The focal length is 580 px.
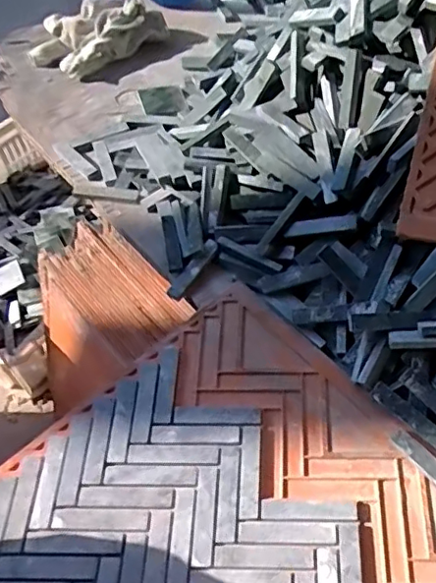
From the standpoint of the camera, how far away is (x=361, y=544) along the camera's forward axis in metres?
0.375

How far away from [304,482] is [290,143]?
265 mm

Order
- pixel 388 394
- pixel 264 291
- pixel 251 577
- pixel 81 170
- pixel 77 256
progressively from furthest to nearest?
1. pixel 77 256
2. pixel 81 170
3. pixel 264 291
4. pixel 388 394
5. pixel 251 577

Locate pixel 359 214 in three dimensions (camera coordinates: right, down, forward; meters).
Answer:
(0.112, -0.060, 0.447)

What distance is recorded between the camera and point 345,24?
0.452 metres

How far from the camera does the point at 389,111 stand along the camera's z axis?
44.1 centimetres

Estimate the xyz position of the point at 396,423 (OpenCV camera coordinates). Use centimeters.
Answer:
(12.9, 9.5, 40.9)

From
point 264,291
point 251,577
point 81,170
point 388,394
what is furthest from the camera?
point 81,170

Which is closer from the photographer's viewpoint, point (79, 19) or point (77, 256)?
point (79, 19)

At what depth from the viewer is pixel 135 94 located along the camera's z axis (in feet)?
1.970

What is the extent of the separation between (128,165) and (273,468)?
0.303 m

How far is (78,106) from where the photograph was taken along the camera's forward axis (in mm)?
593

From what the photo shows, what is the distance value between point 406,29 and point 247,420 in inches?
12.39

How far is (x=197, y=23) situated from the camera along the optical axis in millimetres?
650

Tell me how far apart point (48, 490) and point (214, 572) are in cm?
12.7

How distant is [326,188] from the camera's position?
459 millimetres

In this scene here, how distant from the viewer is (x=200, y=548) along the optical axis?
1.267 ft

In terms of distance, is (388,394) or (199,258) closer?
(388,394)

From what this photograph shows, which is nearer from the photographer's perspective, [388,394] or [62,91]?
[388,394]

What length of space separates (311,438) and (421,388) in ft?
0.285

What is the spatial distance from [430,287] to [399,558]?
7.37 inches

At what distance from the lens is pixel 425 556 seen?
1.202 feet

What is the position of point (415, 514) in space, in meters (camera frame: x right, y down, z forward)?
(0.133, 0.150, 0.381)
